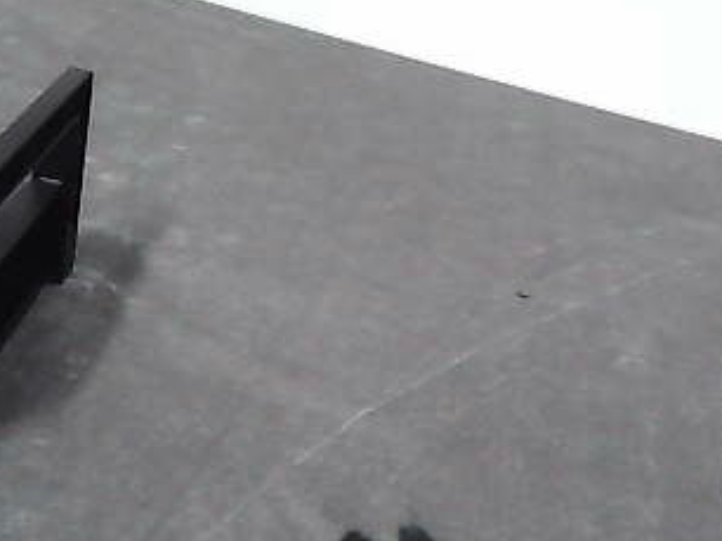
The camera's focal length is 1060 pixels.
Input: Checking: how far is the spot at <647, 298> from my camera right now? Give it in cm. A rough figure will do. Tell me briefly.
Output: About 49 cm from the camera.
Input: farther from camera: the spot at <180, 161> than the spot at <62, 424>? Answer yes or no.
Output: yes
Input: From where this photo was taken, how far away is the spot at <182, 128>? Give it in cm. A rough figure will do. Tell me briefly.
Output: That's 53 cm.
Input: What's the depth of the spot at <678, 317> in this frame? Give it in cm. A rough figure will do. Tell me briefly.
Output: Estimated at 48 cm.
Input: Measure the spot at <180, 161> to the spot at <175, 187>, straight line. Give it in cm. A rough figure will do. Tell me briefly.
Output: The distance is about 3 cm.
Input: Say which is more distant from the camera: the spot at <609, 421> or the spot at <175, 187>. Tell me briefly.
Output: The farther one is the spot at <175, 187>.
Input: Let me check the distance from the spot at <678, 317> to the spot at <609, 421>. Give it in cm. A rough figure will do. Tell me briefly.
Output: About 11 cm apart.
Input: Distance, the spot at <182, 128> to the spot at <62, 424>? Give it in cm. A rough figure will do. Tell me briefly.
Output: approx 24 cm
